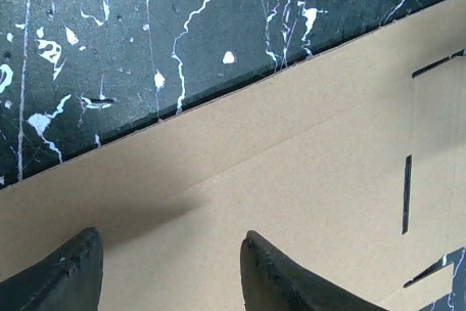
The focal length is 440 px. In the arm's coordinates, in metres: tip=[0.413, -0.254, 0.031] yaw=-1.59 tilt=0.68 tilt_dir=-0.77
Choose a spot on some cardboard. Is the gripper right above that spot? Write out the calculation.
Cardboard: pixel (278, 162)
Where the gripper would land: (152, 221)
Gap right in the picture ≈ 0.056 m
Gap up in the picture ≈ 0.013 m
Picture right, in the arm's axes = (cos(yaw), sin(yaw)) = (cos(-1.59), sin(-1.59)) = (-0.019, -1.000)
Picture up, in the arm's axes = (-sin(yaw), cos(yaw)) = (1.000, -0.019)
Move = gap right × picture right + gap up × picture up = 0.056 × (-0.019, -1.000) + 0.013 × (1.000, -0.019) = (0.012, -0.056) m
Target = tip + move = (0.413, -0.254) + (0.012, -0.056) = (0.425, -0.310) m
Length of the move = √(0.012² + (-0.056)²) = 0.057 m
Lined up (within 0.02 m)? 0.057 ≥ 0.02, so no
